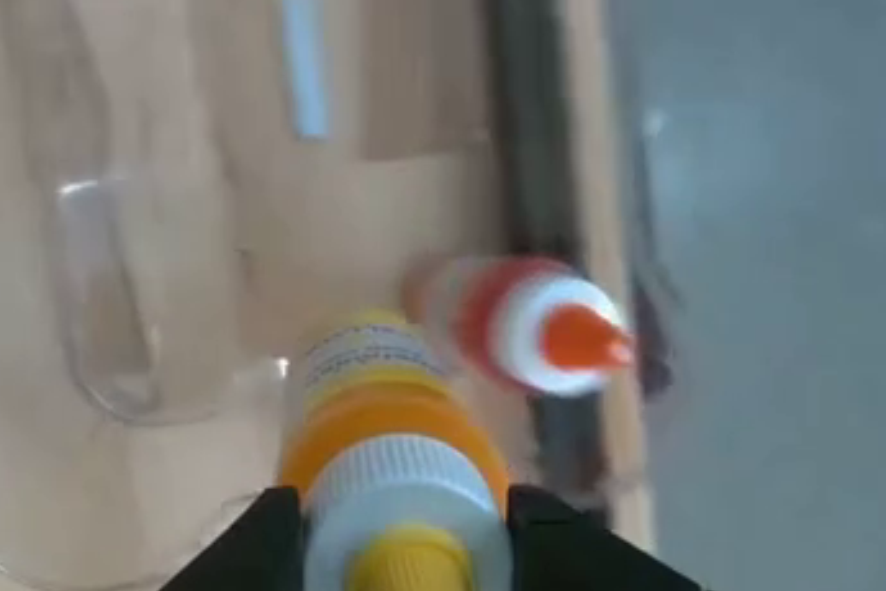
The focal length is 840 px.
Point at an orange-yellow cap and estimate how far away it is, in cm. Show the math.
Position in the image: (586, 343)
Endpoints: (543, 336), (627, 336)
Size in pixels = 627 − 543 = 84 px
Real size ≈ 1.8 cm
Depth = focal length × real size / size in pixels = 840 × 1.8 / 84 = 18.0 cm
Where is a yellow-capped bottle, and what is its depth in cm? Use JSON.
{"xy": [391, 463], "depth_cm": 10.1}
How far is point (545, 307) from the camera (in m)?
0.19
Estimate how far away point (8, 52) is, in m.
0.26
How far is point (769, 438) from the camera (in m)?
1.21
